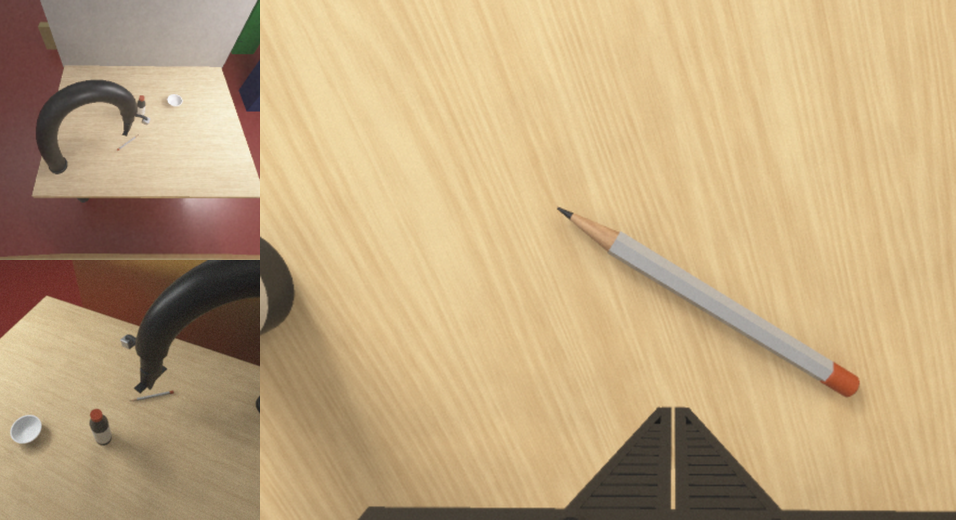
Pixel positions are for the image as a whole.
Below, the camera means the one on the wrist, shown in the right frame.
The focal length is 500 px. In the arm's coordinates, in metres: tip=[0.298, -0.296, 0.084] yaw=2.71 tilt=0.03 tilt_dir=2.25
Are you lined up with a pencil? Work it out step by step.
Pencil: pixel (717, 305)
Spot straight below the gripper: (669, 316)
Offset right in the picture ≈ 0.019 m
Offset up in the picture ≈ 0.008 m
Picture right, in the arm's axes = (cos(yaw), sin(yaw)) = (cos(2.71), sin(2.71)) = (-0.908, 0.418)
Picture up, in the arm's axes = (-sin(yaw), cos(yaw)) = (-0.418, -0.908)
Move = offset right · picture right + offset up · picture up = 0.019 · (-0.908, 0.418) + 0.008 · (-0.418, -0.908) = (-0.021, 0.001) m
New position = tip + move = (0.298, -0.296) + (-0.021, 0.001) = (0.277, -0.295) m
Distance to move = √((-0.021)² + 0.001²) = 0.021 m
Lined up (within 0.02 m)? 0.021 ≥ 0.02, so no
